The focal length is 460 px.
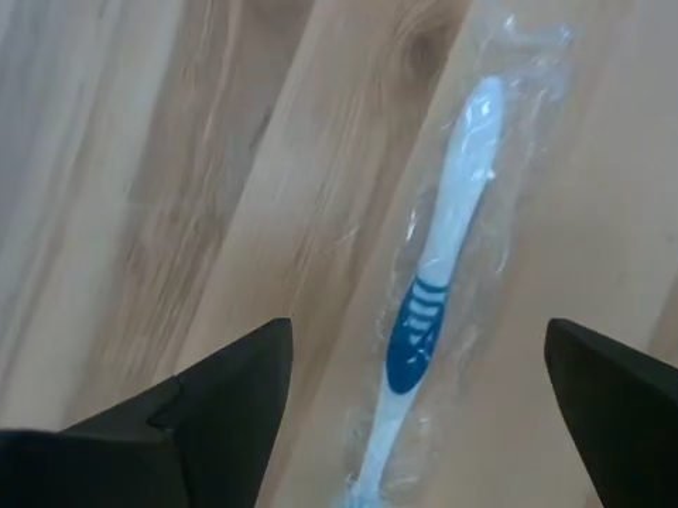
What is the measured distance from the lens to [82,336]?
0.153m

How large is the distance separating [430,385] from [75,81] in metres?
0.144

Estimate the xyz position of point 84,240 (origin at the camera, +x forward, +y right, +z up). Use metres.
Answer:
(0.152, -0.079, 0.004)

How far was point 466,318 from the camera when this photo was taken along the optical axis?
0.135 m

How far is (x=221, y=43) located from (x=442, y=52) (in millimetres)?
67

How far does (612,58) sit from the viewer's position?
12.5 cm

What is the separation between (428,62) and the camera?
133 mm

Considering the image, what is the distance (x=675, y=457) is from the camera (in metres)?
0.061

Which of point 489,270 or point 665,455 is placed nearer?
point 665,455

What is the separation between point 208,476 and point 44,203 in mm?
123

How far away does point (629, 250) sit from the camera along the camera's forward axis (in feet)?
0.416

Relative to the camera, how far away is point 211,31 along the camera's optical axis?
0.469ft

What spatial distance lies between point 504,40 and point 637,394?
0.105m

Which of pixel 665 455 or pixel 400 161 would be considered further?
pixel 400 161

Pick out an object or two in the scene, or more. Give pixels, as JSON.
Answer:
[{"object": "clear plastic wrapper", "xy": [434, 305]}]

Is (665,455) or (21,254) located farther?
(21,254)

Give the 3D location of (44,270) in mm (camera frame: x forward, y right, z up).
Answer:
(154, -93, -5)

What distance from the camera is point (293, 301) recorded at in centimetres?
14.3
